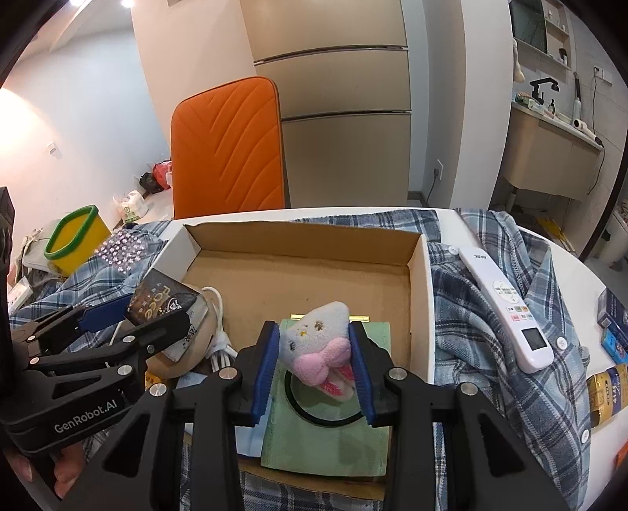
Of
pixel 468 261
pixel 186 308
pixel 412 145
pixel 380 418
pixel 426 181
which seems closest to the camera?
pixel 380 418

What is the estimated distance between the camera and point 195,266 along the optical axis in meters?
0.242

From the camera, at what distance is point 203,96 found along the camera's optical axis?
0.392 meters

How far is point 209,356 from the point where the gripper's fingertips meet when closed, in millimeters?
87

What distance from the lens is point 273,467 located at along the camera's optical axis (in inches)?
3.72

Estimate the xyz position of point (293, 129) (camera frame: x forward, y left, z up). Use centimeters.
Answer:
(77.5, 7.5, 49.1)

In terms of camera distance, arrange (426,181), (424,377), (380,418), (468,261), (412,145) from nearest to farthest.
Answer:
1. (380,418)
2. (424,377)
3. (468,261)
4. (412,145)
5. (426,181)

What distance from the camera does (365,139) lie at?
774mm

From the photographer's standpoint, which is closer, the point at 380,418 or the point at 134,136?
the point at 380,418

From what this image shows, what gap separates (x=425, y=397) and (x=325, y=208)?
261 mm

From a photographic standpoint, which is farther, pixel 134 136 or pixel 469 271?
pixel 134 136

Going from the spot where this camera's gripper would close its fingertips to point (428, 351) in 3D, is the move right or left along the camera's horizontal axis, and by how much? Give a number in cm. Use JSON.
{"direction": "right", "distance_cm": 6.3}

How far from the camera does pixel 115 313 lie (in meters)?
0.143

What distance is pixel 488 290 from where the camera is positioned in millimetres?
155

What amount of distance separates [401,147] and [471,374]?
84.7 cm

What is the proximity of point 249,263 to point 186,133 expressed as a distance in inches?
17.62

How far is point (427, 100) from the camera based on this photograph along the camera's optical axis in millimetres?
996

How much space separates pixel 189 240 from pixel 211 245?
0.088 feet

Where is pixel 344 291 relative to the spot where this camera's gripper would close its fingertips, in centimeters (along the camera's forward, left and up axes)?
(7.0, -2.5, 1.5)

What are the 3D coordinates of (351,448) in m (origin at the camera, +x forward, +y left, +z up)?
(0.100, -0.020, -0.097)

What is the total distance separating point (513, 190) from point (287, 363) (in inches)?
70.95

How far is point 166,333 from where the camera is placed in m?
0.120

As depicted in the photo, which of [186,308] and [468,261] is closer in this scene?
[186,308]

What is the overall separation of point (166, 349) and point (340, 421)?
11.7cm

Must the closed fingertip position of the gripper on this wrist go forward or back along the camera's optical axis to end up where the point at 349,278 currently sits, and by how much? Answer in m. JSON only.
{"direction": "forward", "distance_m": 0.077}

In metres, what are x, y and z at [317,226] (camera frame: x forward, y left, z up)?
(0.198, -0.003, 0.032)

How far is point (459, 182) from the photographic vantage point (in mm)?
904
